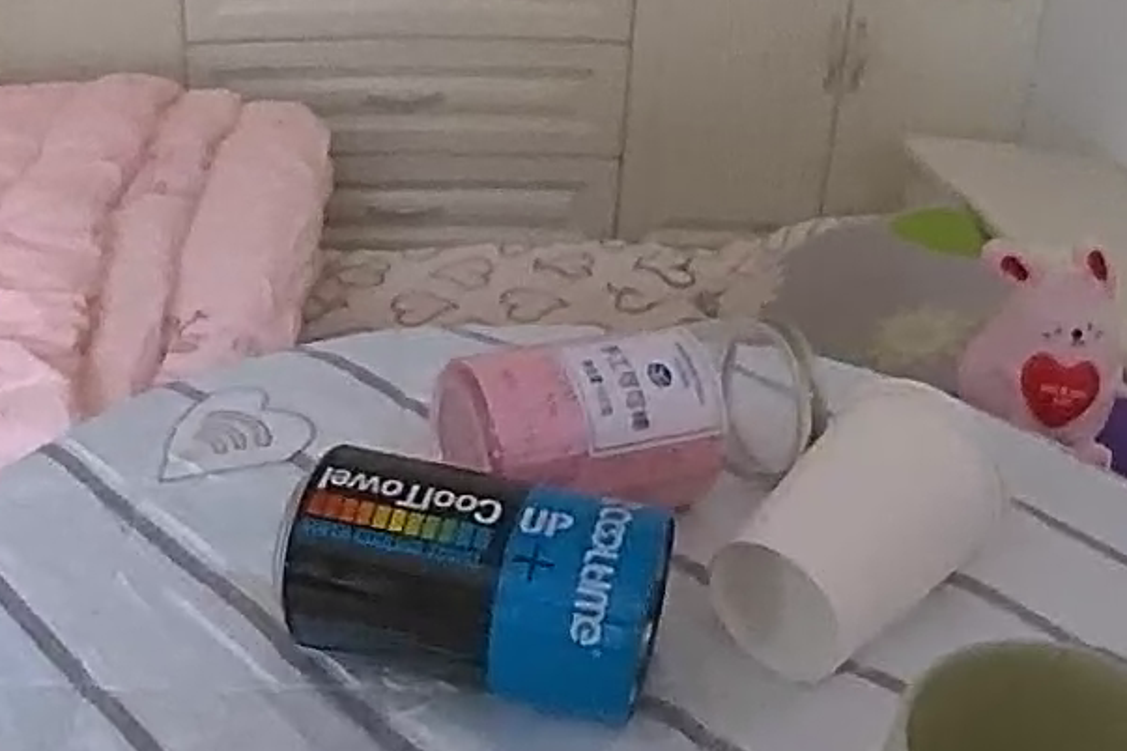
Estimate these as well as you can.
Question: After mirroring the image left-to-right, is the white paper cup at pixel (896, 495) on the left or right side?
1) right
2) left
Answer: 2

Question: If this picture were projected onto a translucent screen, which side would the white paper cup be on for someone watching from behind it: left or right?
1) right
2) left
Answer: 2

